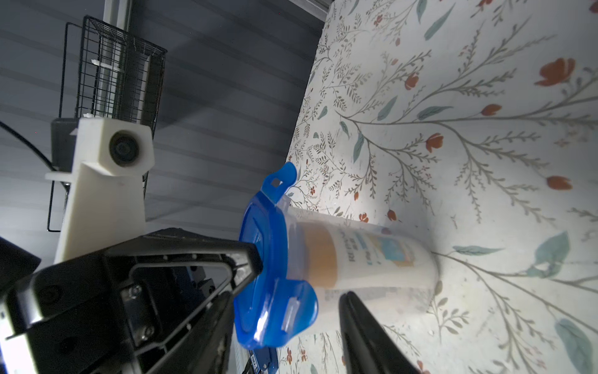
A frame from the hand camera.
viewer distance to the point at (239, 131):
515 mm
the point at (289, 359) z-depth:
335 mm
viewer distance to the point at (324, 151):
357 mm
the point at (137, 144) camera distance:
136 mm
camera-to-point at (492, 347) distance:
132 mm
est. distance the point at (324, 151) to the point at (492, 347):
278 mm
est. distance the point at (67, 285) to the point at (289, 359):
340 mm
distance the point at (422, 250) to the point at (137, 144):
221 mm
